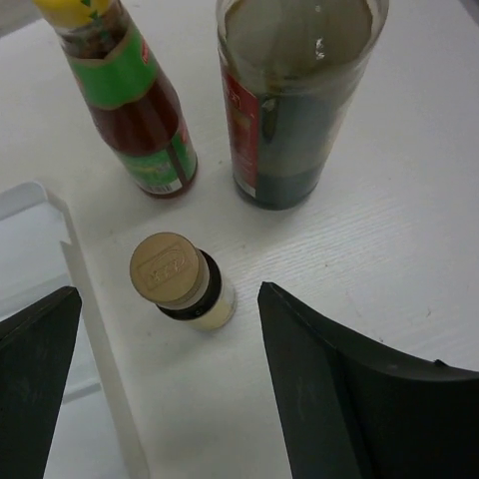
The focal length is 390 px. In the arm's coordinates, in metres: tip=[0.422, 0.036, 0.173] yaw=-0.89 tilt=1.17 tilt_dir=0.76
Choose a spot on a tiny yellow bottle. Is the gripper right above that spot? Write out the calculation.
Tiny yellow bottle: at (190, 284)
Going straight down, the gripper lands at: (168, 293)
Error right in the picture ≈ 0.008 m
Error up in the picture ≈ 0.002 m
Picture right, in the arm's axes = (cos(yaw), sin(yaw)) = (cos(-0.89), sin(-0.89)) = (0.629, -0.777)
Picture up, in the arm's axes = (-sin(yaw), cos(yaw)) = (0.777, 0.629)
Move = error right × picture right + error up × picture up = 0.008 × (0.629, -0.777) + 0.002 × (0.777, 0.629) = (0.007, -0.005) m
Target = tip + move = (0.422, 0.036) + (0.007, -0.005) = (0.429, 0.031) m
Distance to move = √(0.007² + (-0.005)²) = 0.009 m
Lined up (within 0.02 m)? 0.009 < 0.02, so yes
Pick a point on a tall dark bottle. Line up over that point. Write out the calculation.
Tall dark bottle: at (290, 100)
Going straight down, the gripper lands at: (168, 293)
Error right in the picture ≈ 0.052 m
Error up in the picture ≈ 0.078 m
Picture right, in the arm's axes = (cos(yaw), sin(yaw)) = (cos(-0.89), sin(-0.89)) = (0.629, -0.777)
Picture up, in the arm's axes = (-sin(yaw), cos(yaw)) = (0.777, 0.629)
Move = error right × picture right + error up × picture up = 0.052 × (0.629, -0.777) + 0.078 × (0.777, 0.629) = (0.093, 0.009) m
Target = tip + move = (0.422, 0.036) + (0.093, 0.009) = (0.515, 0.045) m
Distance to move = √(0.093² + 0.009²) = 0.093 m
Lined up before the move (within 0.02 m)? 0.093 ≥ 0.02, so no
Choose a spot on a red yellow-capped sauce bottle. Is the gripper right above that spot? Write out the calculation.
Red yellow-capped sauce bottle: at (138, 110)
Going straight down, the gripper lands at: (168, 293)
Error right in the picture ≈ -0.021 m
Error up in the picture ≈ 0.099 m
Picture right, in the arm's axes = (cos(yaw), sin(yaw)) = (cos(-0.89), sin(-0.89)) = (0.629, -0.777)
Picture up, in the arm's axes = (-sin(yaw), cos(yaw)) = (0.777, 0.629)
Move = error right × picture right + error up × picture up = -0.021 × (0.629, -0.777) + 0.099 × (0.777, 0.629) = (0.064, 0.079) m
Target = tip + move = (0.422, 0.036) + (0.064, 0.079) = (0.486, 0.115) m
Distance to move = √(0.064² + 0.079²) = 0.102 m
Lined up (within 0.02 m)? 0.102 ≥ 0.02, so no
